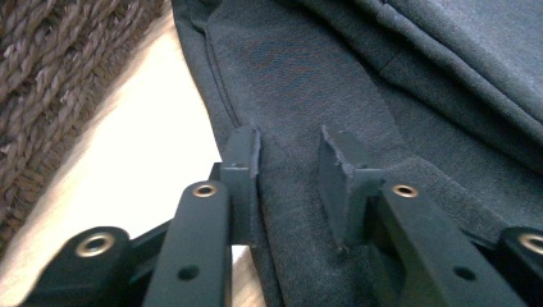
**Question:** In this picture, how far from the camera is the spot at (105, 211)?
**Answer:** 107 mm.

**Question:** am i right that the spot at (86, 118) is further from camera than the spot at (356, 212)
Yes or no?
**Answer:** Yes.

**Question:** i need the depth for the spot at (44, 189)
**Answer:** 110 mm.

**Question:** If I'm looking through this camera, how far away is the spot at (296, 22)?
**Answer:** 131 mm.

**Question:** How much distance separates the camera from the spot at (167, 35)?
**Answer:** 135 mm.

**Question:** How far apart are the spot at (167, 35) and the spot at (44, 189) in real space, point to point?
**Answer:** 87 mm.

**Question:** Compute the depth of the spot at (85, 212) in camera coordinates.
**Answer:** 107 mm.

